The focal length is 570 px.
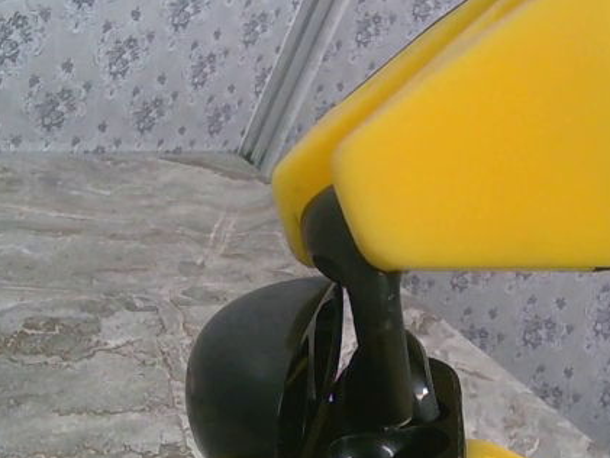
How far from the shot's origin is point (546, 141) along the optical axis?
56 millimetres

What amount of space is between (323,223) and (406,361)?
0.022m

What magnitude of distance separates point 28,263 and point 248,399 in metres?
0.437

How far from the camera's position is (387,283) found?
69mm

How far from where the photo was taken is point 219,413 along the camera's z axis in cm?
6.4

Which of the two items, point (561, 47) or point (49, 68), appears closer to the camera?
point (561, 47)

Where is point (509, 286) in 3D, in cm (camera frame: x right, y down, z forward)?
(25.5, 7.1, 68.6)

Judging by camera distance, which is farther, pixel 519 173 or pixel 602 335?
pixel 602 335

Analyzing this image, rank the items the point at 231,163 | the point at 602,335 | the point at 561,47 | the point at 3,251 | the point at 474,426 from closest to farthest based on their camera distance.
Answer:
the point at 561,47 → the point at 3,251 → the point at 474,426 → the point at 602,335 → the point at 231,163

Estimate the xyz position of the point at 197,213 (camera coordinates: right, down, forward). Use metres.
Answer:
(-0.113, -0.015, 0.626)

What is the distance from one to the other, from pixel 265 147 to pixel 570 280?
0.469 meters

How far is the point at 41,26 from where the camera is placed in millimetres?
559

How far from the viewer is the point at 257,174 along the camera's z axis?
30.87 inches

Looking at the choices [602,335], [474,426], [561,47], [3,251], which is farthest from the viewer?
[602,335]

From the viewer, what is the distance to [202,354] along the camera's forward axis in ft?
0.239

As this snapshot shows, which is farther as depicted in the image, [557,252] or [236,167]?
[236,167]

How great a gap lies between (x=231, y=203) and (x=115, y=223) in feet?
0.532

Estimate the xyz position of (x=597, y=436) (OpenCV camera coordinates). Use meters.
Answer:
(0.354, 0.252, 0.637)

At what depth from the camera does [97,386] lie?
37.7 cm

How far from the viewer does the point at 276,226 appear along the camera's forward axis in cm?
68.0

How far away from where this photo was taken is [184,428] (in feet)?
1.234

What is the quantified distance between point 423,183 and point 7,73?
0.590 metres

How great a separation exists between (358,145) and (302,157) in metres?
0.020
